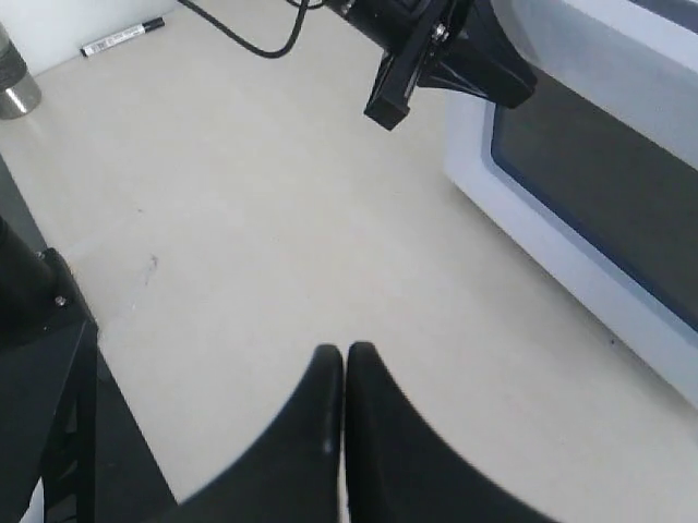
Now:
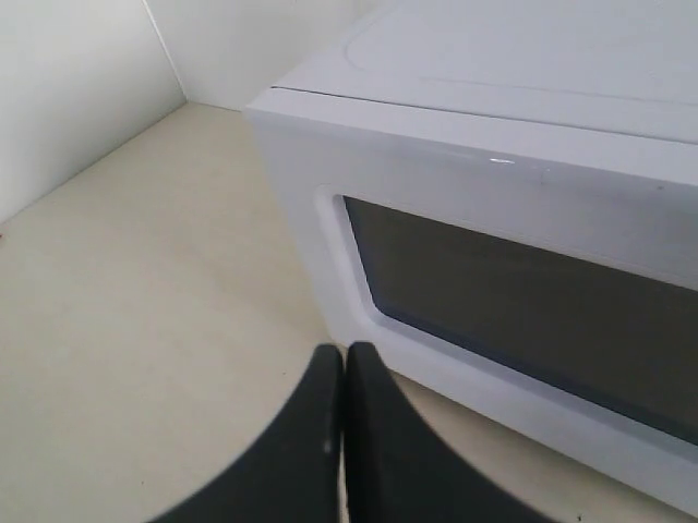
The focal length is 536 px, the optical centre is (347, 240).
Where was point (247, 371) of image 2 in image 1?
[365, 178]
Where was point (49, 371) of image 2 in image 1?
[204, 141]
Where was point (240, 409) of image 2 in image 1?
[356, 204]
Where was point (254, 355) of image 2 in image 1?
[373, 168]
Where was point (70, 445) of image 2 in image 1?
[220, 198]
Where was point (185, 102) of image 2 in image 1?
out of view
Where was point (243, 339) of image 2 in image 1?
[365, 154]
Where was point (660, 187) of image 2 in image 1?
out of view
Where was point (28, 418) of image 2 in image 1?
[187, 172]
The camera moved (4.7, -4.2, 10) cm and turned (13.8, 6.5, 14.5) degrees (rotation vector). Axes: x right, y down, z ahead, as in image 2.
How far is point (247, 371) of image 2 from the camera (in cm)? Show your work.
In image 1: (365, 178)
Lens distortion: small
Without the rotation = (365, 178) rotated by (-13.8, -6.5, -14.5) degrees = (305, 312)
Parallax in y = 312 − 371 = -59 px
Pixels from centre = 312 − 240 = 72 px
Depth = (focal length × move down − pixels from centre × move ahead) / parallax = (536 × (-4.2) − 72 × 10) / (-59) = (-2251.2 − 720) / (-59) = -2971.2 / (-59) = 50.4 cm
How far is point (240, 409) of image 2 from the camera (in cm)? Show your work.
In image 1: (356, 204)
Lens distortion: small
Without the rotation = (356, 204) rotated by (-13.8, -6.5, -14.5) degrees = (302, 340)
Parallax in y = 340 − 409 = -69 px
Pixels from centre = 340 − 240 = 100 px
Depth = (focal length × move down − pixels from centre × move ahead) / parallax = (536 × (-4.2) − 100 × 10) / (-69) = (-2251.2 − 1000) / (-69) = -3251.2 / (-69) = 47.1 cm
